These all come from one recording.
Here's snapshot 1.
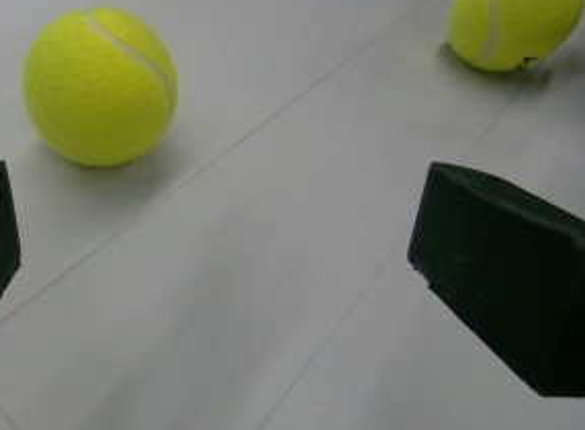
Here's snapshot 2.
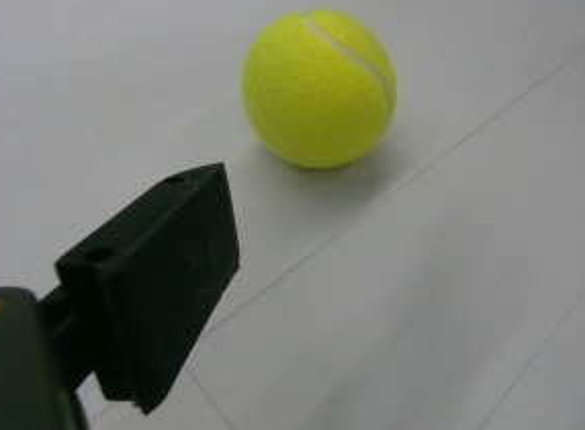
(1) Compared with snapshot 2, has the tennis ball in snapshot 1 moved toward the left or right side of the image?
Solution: left
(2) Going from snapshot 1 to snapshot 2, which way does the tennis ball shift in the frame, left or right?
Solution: right
